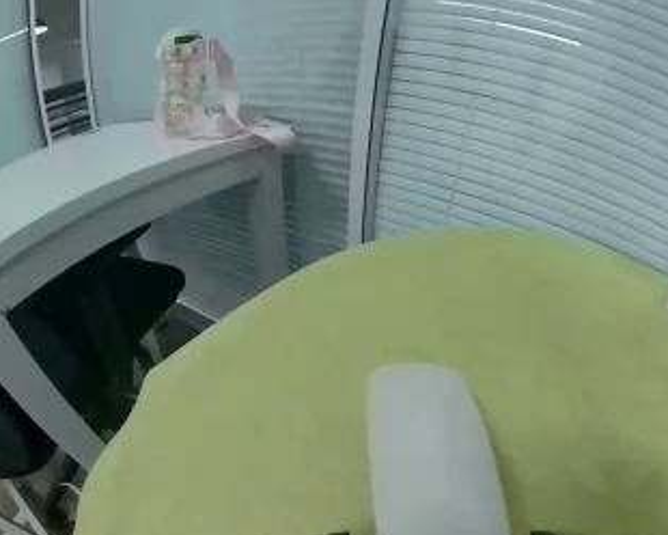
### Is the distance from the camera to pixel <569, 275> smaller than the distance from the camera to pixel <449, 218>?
Yes.

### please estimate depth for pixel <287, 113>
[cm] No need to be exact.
Roughly 66 centimeters.

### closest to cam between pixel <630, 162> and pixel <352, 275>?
Pixel <352, 275>.

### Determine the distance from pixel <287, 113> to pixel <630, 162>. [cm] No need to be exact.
Roughly 59 centimeters.

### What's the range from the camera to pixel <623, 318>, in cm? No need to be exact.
Roughly 22 centimeters.

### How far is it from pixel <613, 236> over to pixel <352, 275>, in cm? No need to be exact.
Roughly 44 centimeters.

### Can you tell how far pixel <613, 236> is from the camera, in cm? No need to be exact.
Roughly 41 centimeters.

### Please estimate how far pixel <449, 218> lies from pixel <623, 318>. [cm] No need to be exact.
Roughly 39 centimeters.

